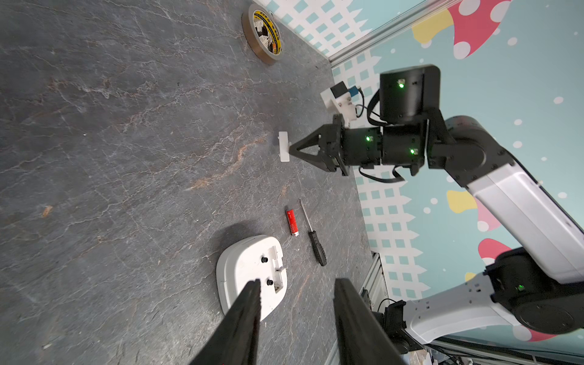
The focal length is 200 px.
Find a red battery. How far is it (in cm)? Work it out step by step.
Position in the image: (292, 222)
Edge pixels: (289, 209), (295, 236)
Size in the image = √((295 - 289)² + (236 - 209)²) = 28 px
True size ≈ 4.9 cm
Distance = focal length · true size / size in the image = 200 · 4.9 / 28 = 35.0 cm
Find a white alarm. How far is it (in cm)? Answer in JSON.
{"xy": [243, 272], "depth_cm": 24.3}
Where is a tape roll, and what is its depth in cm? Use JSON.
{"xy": [262, 32], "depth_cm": 40.9}
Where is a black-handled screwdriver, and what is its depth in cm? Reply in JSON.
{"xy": [314, 238], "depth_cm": 43.1}
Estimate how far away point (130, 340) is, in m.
0.181
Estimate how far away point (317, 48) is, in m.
0.712
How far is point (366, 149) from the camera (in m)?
0.308
